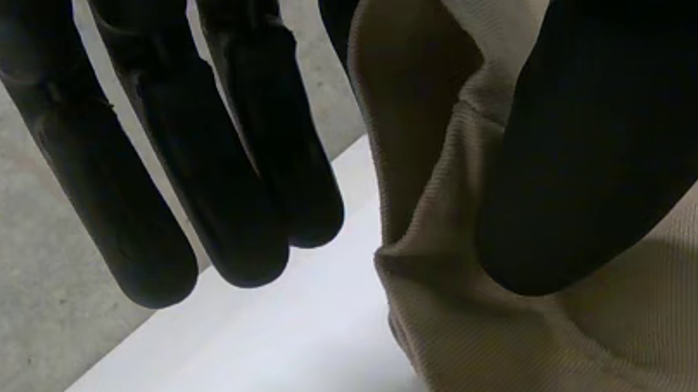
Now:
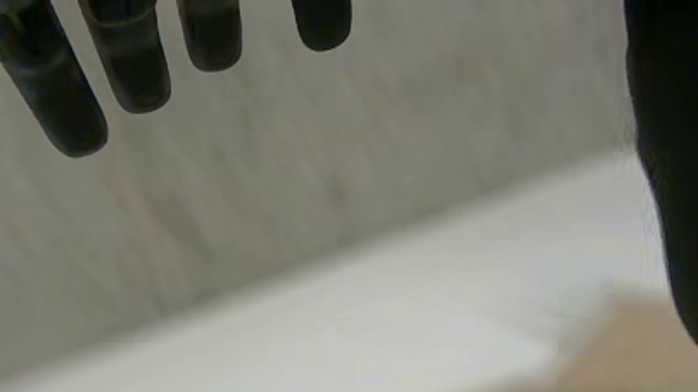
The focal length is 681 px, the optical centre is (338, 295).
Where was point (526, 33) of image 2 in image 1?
out of view
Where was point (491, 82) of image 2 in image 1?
out of view
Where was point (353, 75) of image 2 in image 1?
out of view
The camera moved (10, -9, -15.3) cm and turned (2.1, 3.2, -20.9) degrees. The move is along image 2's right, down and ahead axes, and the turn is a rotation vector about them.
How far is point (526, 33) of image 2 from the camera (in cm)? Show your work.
In image 1: out of view, so can't triangulate
Estimated depth: about 80.9 cm
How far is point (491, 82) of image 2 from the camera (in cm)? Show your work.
In image 1: out of view, so can't triangulate
Estimated depth: about 80.2 cm
